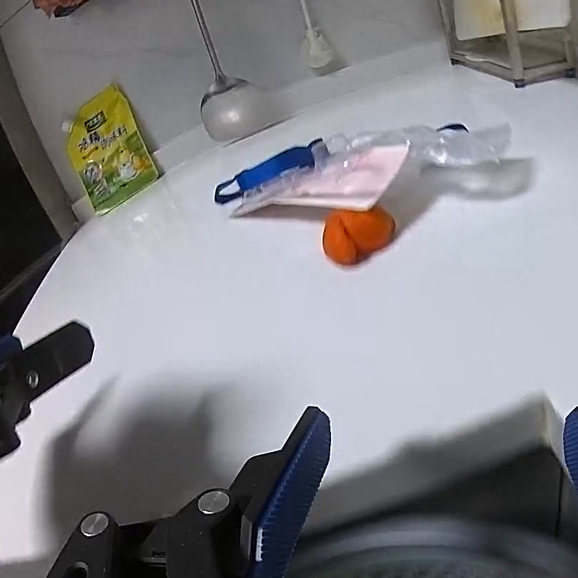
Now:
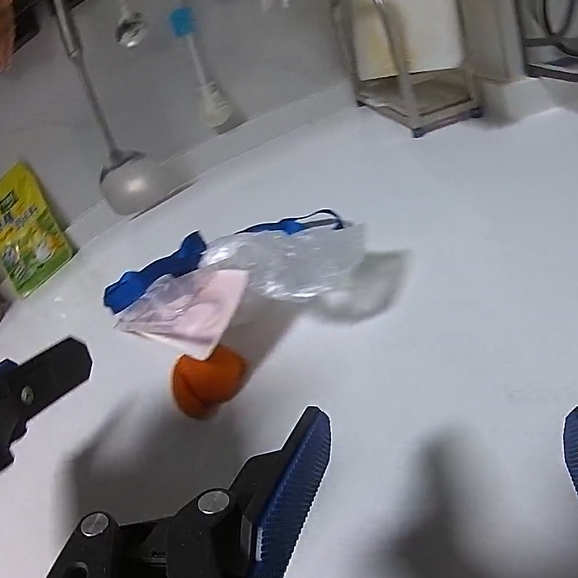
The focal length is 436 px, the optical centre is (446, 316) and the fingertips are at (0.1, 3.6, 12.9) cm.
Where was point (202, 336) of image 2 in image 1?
[364, 191]
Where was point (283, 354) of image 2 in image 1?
[429, 221]
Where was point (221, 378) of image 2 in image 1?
[377, 230]
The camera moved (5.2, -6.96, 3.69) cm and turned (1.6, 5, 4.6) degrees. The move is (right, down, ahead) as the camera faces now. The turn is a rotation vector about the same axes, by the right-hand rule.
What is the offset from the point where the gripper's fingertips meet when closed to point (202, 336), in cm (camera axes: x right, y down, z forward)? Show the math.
Same point in image 1: (364, 191)
Lens distortion: large, but it mostly cancels out here
With the camera's turn undone = (364, 191) rotated by (-1.6, -5, -4.6) degrees = (315, 210)
Disparity in y = 210 - 336 = -126 px
Pixels from centre = 210 - 316 = -106 px
Depth = (focal length * move down - pixels from centre * move ahead) / disparity = (436 * (-6.96) - (-106) * 3.69) / (-126) = (-3034.56 - (-391.14)) / (-126) = -2643.42 / (-126) = 21.0 cm
Right of the camera: about -13.3 cm
Down from the camera: about 1.1 cm
Offset = (right, down, depth) - fingertips = (-13.3, 1.1, 21.0) - (0.1, 3.6, 12.9) = (-13.4, -2.5, 8.1) cm
Between the fingers? no
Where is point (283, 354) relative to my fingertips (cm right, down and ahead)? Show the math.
Same point in image 1: (429, 221)
Lens distortion: small
With the camera's turn undone = (429, 221) rotated by (-1.6, -5, -4.6) degrees = (384, 236)
Disparity in y = 236 - 354 = -118 px
Pixels from centre = 236 - 316 = -80 px
Depth = (focal length * move down - pixels from centre * move ahead) / disparity = (436 * (-6.96) - (-80) * 3.69) / (-118) = (-3034.56 - (-295.2)) / (-118) = -2739.36 / (-118) = 23.2 cm
Right of the camera: about -9.2 cm
Down from the camera: about 2.1 cm
Offset = (right, down, depth) - fingertips = (-9.2, 2.1, 23.2) - (0.1, 3.6, 12.9) = (-9.3, -1.5, 10.3) cm
Between the fingers? no
